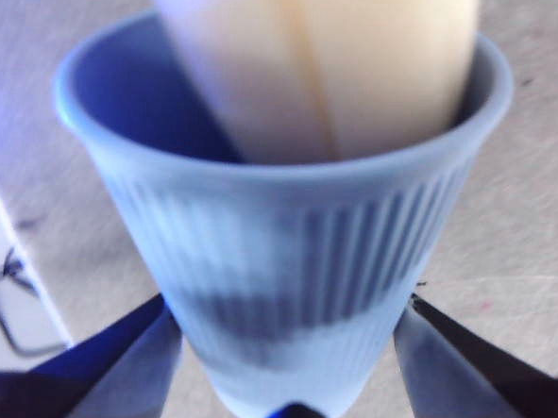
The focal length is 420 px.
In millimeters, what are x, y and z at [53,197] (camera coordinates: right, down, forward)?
(-82, -4, 157)

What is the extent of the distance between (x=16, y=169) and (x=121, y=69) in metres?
0.080

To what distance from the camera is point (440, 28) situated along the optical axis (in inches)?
4.23

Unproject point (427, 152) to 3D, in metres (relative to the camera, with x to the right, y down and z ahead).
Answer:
(0.021, -0.008, 0.060)

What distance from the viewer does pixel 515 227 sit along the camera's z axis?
0.277m

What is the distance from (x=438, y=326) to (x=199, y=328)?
0.051 metres

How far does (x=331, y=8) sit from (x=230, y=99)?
0.035 m

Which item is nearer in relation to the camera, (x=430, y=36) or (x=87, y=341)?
(x=87, y=341)

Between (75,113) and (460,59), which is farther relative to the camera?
(460,59)

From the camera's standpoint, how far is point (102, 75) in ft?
0.290

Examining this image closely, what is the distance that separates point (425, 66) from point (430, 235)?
50mm

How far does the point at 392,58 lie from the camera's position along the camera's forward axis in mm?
107

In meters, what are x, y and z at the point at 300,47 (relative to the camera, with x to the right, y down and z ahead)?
(0.006, -0.042, 0.111)

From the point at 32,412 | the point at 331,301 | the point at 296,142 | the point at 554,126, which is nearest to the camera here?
the point at 32,412

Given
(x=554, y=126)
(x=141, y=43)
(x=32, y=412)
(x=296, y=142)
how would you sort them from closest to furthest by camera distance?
1. (x=32, y=412)
2. (x=141, y=43)
3. (x=296, y=142)
4. (x=554, y=126)

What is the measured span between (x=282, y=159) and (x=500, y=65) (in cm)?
6.2

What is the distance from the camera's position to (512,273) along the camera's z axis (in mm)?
300

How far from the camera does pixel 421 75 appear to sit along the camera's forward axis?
0.105 meters

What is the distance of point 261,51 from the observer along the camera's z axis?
11.1 cm

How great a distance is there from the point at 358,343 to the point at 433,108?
0.196 ft

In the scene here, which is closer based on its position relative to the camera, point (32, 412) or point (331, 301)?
point (32, 412)

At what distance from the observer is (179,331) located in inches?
4.43

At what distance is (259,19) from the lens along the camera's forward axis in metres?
0.109
